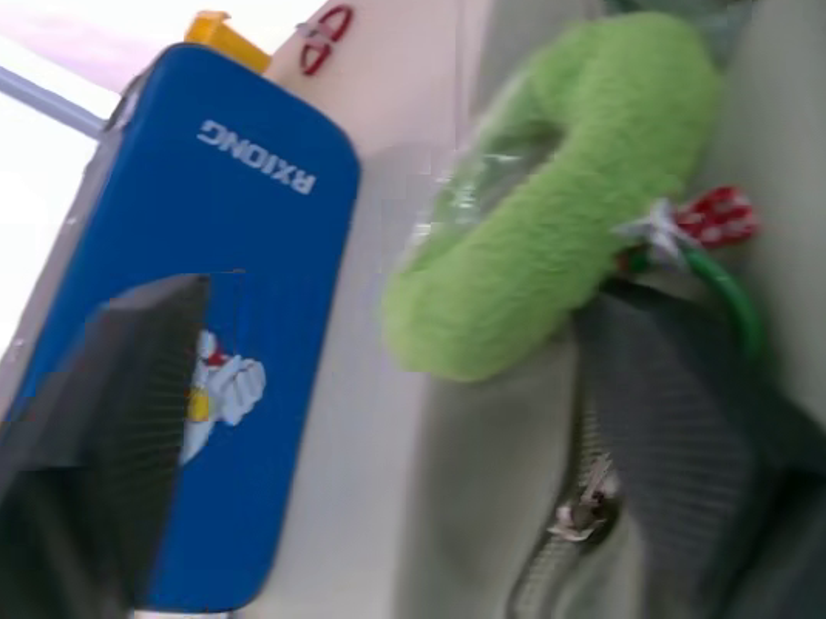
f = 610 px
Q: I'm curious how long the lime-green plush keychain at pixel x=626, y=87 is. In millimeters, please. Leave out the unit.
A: 75
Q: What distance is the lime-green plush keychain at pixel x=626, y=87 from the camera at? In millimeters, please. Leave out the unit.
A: 97
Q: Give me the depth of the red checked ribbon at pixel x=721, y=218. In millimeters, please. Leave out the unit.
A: 93
